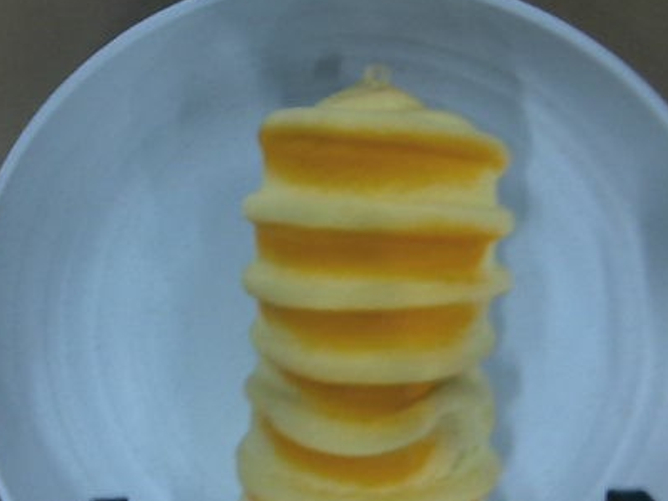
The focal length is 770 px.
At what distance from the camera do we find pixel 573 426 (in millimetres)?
219

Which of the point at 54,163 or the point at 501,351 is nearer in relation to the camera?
the point at 54,163

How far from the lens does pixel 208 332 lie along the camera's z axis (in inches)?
8.79

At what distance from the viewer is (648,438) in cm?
20.8

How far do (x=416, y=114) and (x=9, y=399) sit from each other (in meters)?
0.133

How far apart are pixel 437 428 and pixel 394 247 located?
45 mm

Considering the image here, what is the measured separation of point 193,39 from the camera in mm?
181

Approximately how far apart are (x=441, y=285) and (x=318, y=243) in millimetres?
28

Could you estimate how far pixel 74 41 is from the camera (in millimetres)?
207

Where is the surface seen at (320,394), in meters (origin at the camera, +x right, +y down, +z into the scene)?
(-0.003, 0.032, 0.171)

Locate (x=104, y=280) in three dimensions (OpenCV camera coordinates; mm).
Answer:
(-64, 8, 216)

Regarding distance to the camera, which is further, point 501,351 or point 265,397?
point 501,351

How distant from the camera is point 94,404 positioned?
0.223 m

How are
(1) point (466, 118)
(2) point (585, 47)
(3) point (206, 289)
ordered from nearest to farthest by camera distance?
(2) point (585, 47) → (1) point (466, 118) → (3) point (206, 289)

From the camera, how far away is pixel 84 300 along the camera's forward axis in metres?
0.215

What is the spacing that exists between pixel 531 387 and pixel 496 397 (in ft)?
0.033

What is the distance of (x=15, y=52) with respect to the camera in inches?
8.20

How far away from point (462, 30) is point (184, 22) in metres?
0.065

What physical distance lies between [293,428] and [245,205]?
0.051m

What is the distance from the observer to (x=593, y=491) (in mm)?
217

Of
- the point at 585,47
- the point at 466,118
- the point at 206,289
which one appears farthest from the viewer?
the point at 206,289

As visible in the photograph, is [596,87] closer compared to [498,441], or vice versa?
[596,87]

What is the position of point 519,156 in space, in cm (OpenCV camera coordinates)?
(4.8, -2.4, 20.1)
